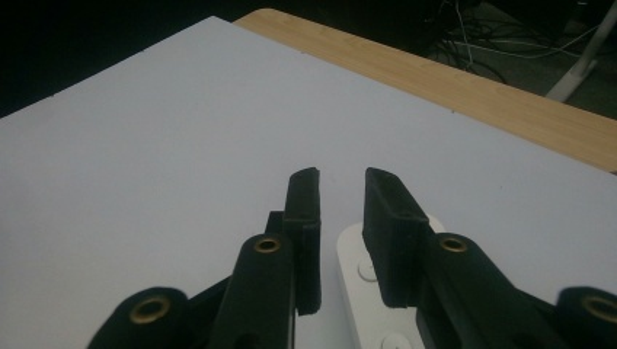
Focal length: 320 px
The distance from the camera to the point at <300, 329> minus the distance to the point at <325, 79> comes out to -166 millimeters.
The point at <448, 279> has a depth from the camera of 60 millimeters.
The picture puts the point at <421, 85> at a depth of 352 millimeters.
